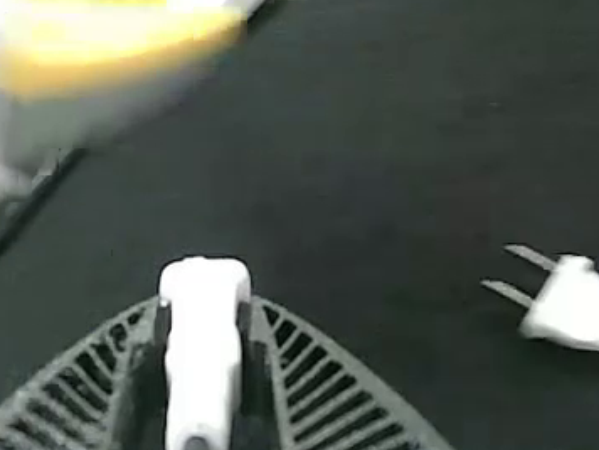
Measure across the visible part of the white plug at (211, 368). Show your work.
Real size ≈ 1.2 cm
Edge pixels: (164, 368), (241, 368)
Size in the image = 241 - 164 = 77 px
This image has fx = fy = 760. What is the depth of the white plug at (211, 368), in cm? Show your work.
Distance = focal length · real size / size in the image = 760 · 1.2 / 77 = 11.8 cm
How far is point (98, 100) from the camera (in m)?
0.150
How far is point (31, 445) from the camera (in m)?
0.092
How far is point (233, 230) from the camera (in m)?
0.247
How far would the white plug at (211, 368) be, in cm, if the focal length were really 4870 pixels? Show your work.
Distance = focal length · real size / size in the image = 4870 · 1.2 / 77 = 75.9 cm
